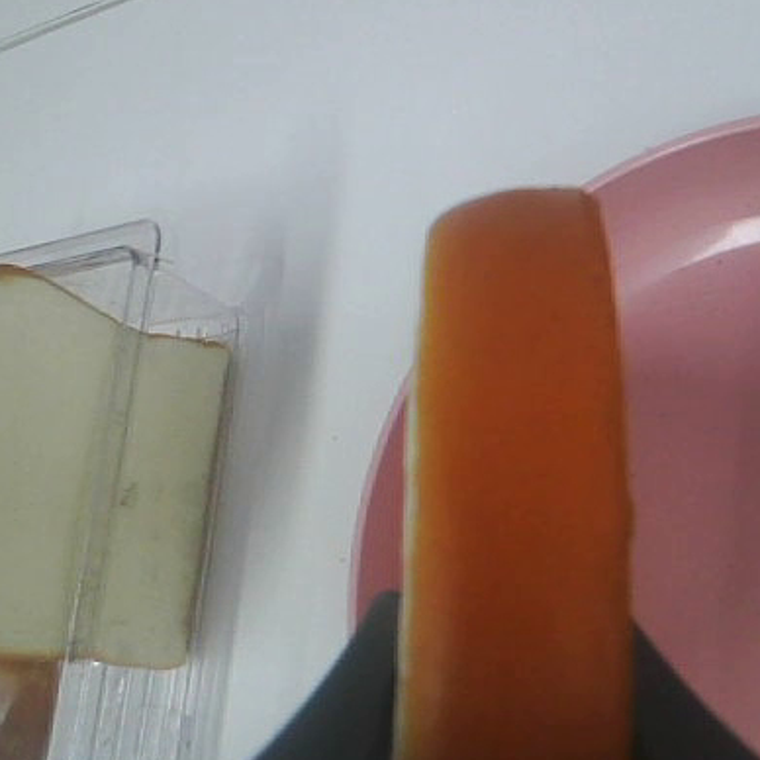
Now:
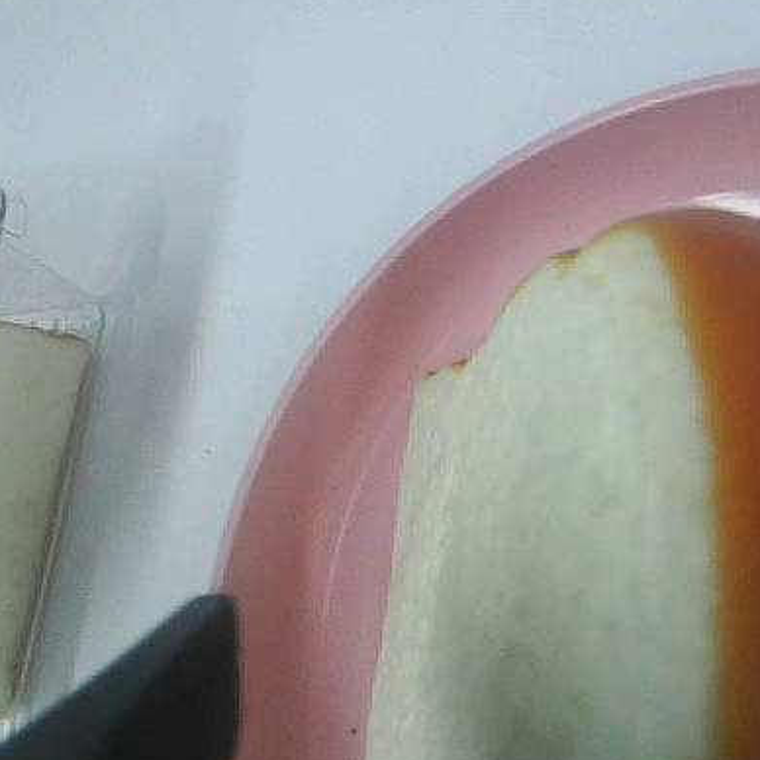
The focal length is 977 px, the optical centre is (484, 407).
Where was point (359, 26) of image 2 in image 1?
[444, 60]
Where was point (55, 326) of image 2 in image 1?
[199, 333]
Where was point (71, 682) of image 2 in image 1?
[235, 635]
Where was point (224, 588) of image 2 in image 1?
[361, 554]
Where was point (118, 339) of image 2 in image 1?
[252, 343]
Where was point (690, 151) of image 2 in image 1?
[733, 178]
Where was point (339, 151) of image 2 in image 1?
[432, 175]
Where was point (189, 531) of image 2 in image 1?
[322, 506]
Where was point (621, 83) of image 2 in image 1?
[675, 109]
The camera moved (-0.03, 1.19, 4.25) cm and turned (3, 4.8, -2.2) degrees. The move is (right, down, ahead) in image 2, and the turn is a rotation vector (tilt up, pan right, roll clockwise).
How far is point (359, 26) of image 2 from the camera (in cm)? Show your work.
Match in image 1: (444, 60)
Lens distortion: small
Without the rotation = (444, 60) rotated by (-3, -4.8, 2.2) degrees = (375, 112)
Disparity in y = 112 - 26 = 86 px
Pixels from centre = 112 - 407 = -295 px
Depth = (focal length * move down - pixels from centre * move ahead) / disparity = (977 * 1.19 - (-295) * 4.25) / 86 = (1162.63 - (-1253.75)) / 86 = 2416.38 / 86 = 28.1 cm
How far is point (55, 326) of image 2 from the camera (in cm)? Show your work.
Match in image 1: (199, 333)
Lens distortion: small
Without the rotation = (199, 333) rotated by (-3, -4.8, 2.2) degrees = (111, 370)
Disparity in x = 111 - 55 = 56 px
Pixels from centre = 111 - 484 = -373 px
Depth = (focal length * move right - pixels from centre * move ahead) / disparity = (977 * (-0.03) - (-373) * 4.25) / 56 = (-29.31 - (-1585.25)) / 56 = 1555.94 / 56 = 27.8 cm
